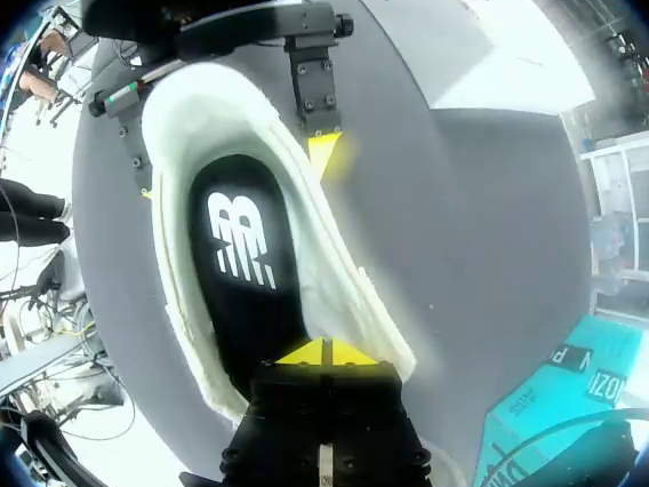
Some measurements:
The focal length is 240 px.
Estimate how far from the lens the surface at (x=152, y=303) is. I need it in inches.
6.5 in
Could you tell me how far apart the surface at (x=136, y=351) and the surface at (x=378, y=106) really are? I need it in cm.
31.6 cm
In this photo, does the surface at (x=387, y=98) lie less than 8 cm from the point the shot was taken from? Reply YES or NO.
NO
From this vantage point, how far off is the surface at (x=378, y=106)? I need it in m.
0.179 m
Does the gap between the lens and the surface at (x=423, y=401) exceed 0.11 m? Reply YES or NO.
YES
